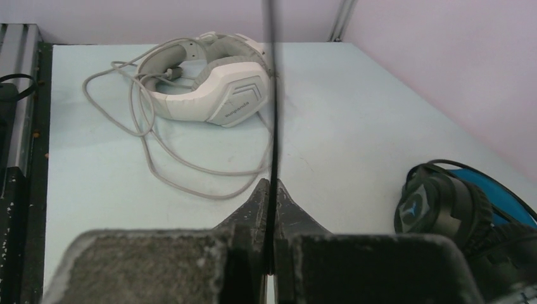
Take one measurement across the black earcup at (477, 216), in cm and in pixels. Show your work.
Real span: about 6.1 cm
Opposite edges: (476, 248), (478, 188)
Apparent span = sqrt((478 - 476)^2 + (248 - 188)^2) = 60 px
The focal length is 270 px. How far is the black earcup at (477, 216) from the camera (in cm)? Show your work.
Depth = focal length * real span / apparent span = 270 * 6.1 / 60 = 27.4 cm
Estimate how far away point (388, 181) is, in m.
0.408
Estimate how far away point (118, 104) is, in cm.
40.5
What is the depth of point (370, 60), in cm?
72.0
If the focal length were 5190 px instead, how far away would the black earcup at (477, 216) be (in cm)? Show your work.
Depth = focal length * real span / apparent span = 5190 * 6.1 / 60 = 527.6 cm
